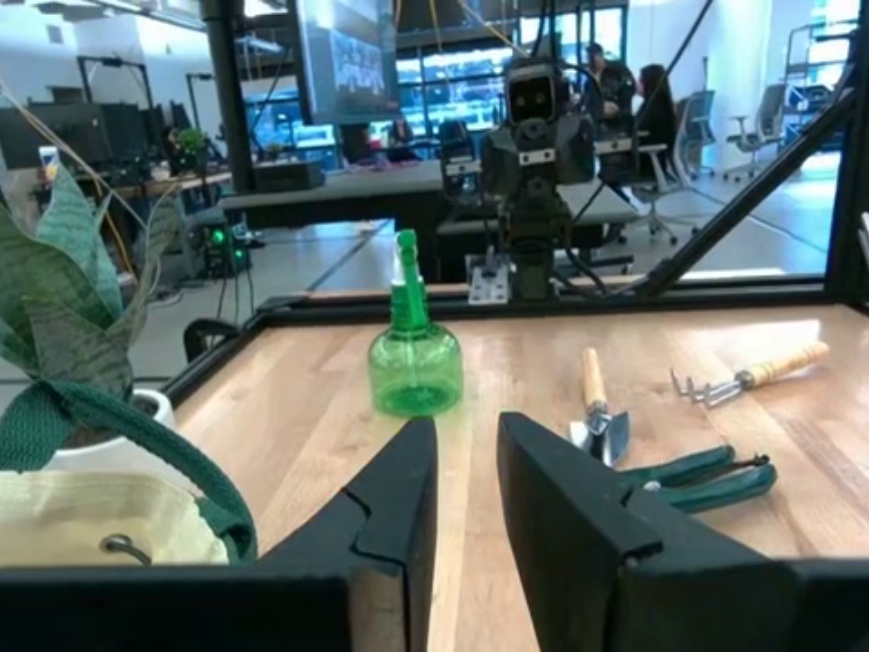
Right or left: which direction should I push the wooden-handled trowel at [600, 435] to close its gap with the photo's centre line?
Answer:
Left
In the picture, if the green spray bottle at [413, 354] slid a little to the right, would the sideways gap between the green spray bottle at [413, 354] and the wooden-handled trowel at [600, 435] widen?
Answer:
No
